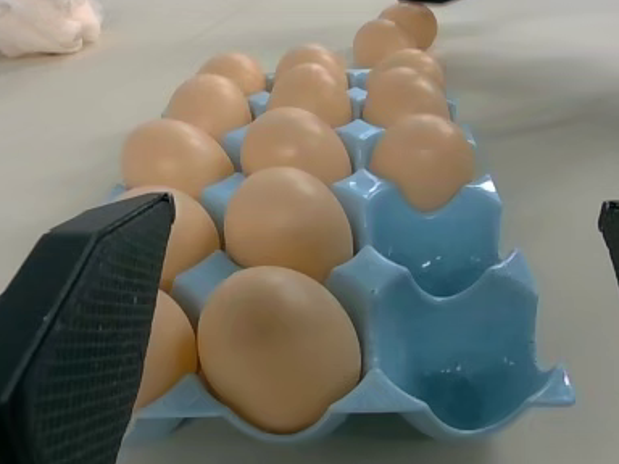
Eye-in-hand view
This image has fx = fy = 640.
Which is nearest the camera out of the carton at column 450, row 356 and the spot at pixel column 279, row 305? The spot at pixel column 279, row 305.
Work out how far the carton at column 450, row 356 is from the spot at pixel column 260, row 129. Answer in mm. 95 mm.
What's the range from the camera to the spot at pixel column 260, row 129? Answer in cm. 20.7 cm.
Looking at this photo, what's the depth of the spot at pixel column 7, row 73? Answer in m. 0.436 m.
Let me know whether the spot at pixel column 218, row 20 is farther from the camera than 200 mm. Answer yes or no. Yes.
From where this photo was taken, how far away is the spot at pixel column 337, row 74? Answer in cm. 25.9 cm.
